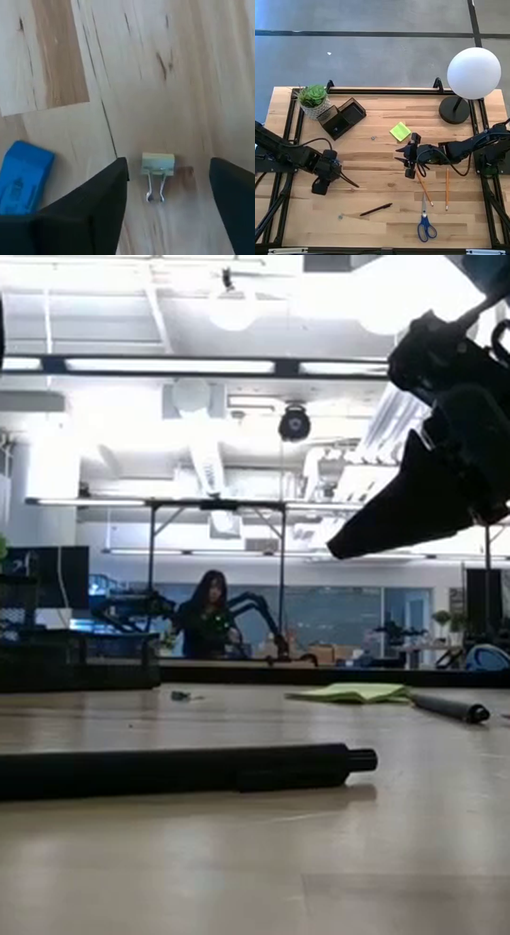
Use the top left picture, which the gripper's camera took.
How far sideways must you move the gripper to be aligned with the small cream binder clip at (x=157, y=168)?
0.3 in left.
